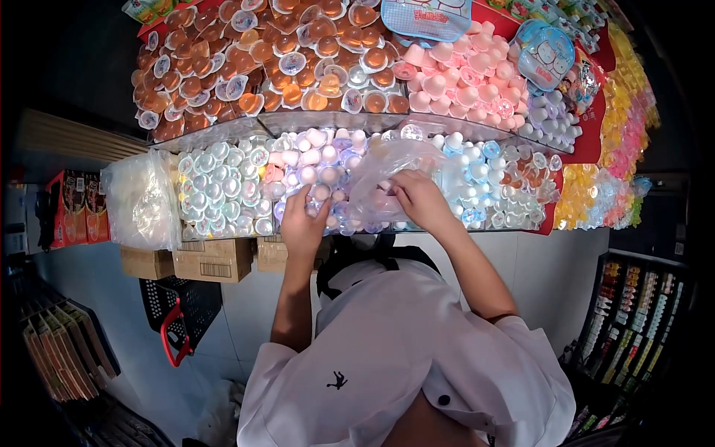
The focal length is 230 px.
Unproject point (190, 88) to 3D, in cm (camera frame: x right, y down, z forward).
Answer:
(-31.1, -25.2, 29.4)

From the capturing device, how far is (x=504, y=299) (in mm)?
345

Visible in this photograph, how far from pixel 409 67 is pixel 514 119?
0.280 m

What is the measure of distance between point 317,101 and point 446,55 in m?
0.260

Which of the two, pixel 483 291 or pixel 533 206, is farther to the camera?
pixel 533 206

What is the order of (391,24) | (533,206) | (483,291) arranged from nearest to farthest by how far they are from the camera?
(391,24) → (483,291) → (533,206)

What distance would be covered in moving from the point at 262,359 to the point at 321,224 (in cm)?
28.5

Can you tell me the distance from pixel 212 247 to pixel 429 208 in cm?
80.2

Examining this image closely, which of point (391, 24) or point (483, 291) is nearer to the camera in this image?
point (391, 24)

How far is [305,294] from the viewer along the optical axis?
459 millimetres

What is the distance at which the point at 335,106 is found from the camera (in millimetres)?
392

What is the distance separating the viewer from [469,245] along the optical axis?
371 mm

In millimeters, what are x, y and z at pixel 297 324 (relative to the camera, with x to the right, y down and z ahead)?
(-115, 208, 420)

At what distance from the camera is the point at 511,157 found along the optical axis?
523 millimetres

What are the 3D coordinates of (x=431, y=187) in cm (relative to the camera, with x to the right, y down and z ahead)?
(13.8, -6.0, 39.4)

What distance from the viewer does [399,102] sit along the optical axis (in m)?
0.394

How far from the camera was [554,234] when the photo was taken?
1949 mm

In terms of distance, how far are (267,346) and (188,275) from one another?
26.86 inches

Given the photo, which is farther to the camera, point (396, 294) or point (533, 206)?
point (533, 206)

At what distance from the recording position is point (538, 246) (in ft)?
6.198

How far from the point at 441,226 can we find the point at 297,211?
10.61 inches

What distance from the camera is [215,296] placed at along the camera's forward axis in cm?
129.0

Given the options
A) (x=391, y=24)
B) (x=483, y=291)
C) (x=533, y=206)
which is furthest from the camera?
(x=533, y=206)
